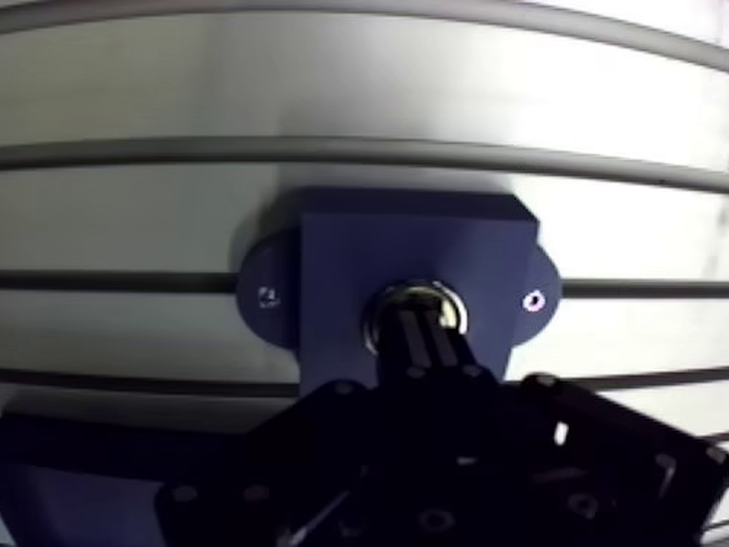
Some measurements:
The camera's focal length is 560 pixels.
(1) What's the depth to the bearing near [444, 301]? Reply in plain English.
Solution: I'd estimate 17.8 centimeters.
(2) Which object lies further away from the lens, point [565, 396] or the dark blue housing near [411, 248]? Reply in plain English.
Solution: That would be the dark blue housing near [411, 248].
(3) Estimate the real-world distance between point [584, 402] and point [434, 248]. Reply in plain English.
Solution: It's about 7.0 centimeters.
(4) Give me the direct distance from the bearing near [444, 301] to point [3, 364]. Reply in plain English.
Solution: approx 18.7 centimeters
